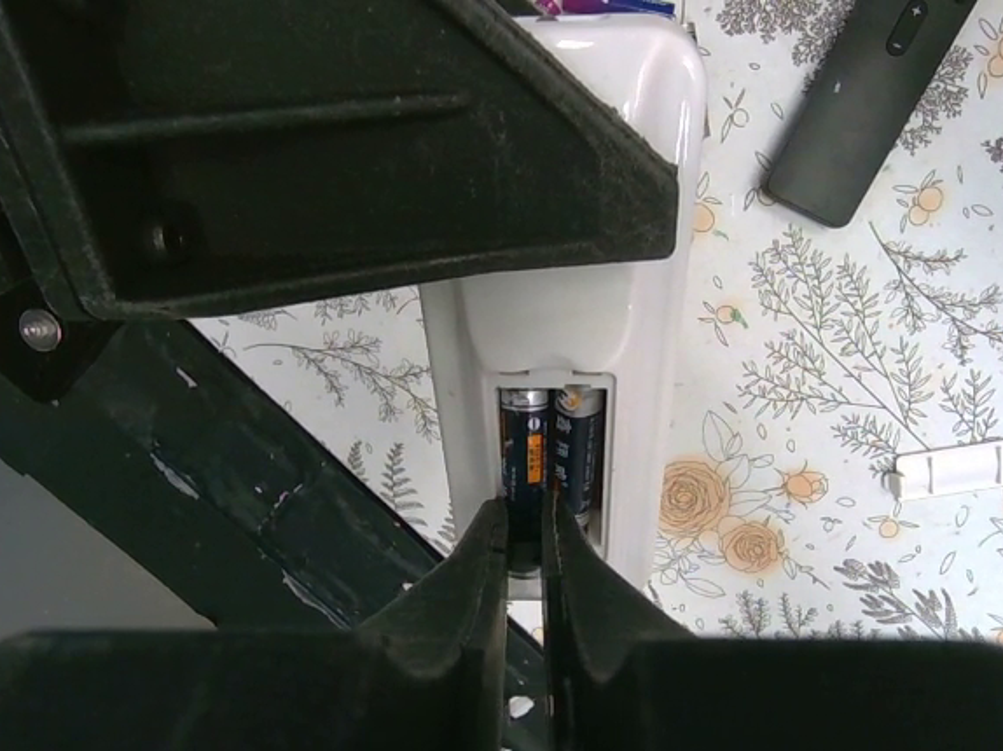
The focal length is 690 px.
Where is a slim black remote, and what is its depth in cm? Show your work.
Position in the image: (865, 88)
Opposite edges: (818, 68), (908, 119)
Span in pixels = sqrt((908 - 818)**2 + (119 - 68)**2) = 103 px
True span ~ 4.0 cm
Distance from the camera = focal length * true span / span in pixels = 690 * 4.0 / 103 = 26.8 cm
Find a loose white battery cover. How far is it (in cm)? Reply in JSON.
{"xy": [958, 468], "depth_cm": 31.2}
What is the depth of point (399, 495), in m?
0.335
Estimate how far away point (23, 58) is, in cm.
7.4
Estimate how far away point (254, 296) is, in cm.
9.5
